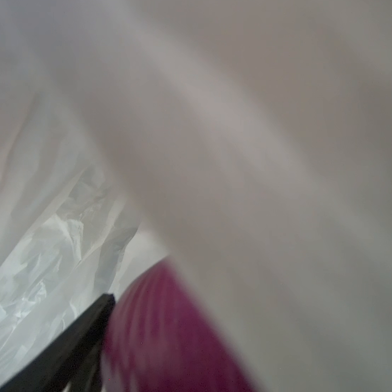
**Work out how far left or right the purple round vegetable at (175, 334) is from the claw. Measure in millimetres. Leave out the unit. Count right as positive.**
-11

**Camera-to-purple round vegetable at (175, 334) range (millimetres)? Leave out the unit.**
77

